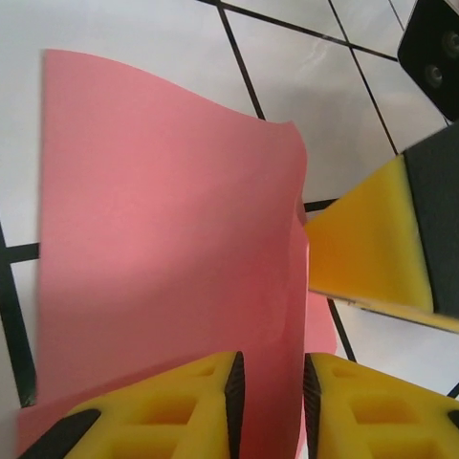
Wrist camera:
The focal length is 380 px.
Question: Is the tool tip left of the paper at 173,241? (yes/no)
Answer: No

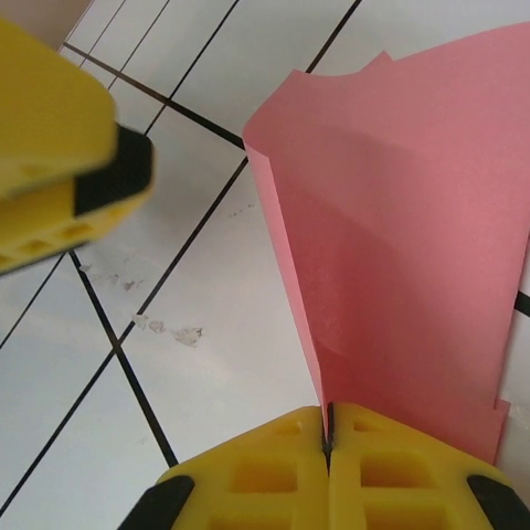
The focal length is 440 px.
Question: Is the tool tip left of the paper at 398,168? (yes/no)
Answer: Yes

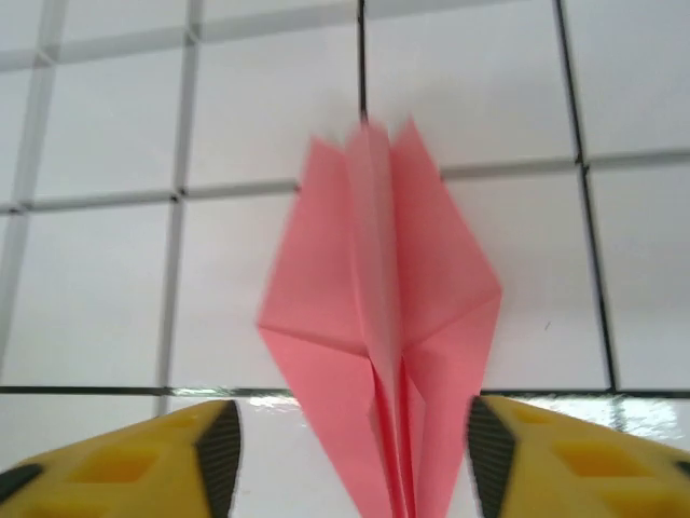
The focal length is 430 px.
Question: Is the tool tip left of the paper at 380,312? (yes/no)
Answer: Yes

